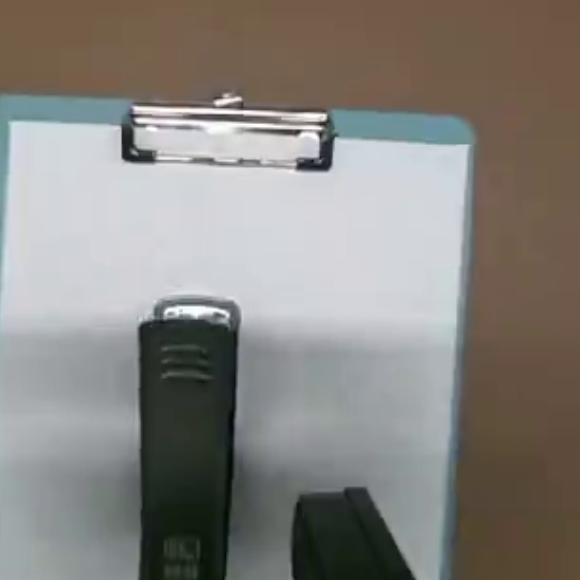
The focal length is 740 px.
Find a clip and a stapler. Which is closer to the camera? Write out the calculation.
Clip: pixel (227, 139), depth ~ 33.5 cm
Stapler: pixel (189, 455), depth ~ 27.1 cm
Compare the depths: 27.1 < 33.5
Closer: stapler
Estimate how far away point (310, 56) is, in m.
0.338
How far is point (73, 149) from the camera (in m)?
0.340
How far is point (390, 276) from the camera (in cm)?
33.2
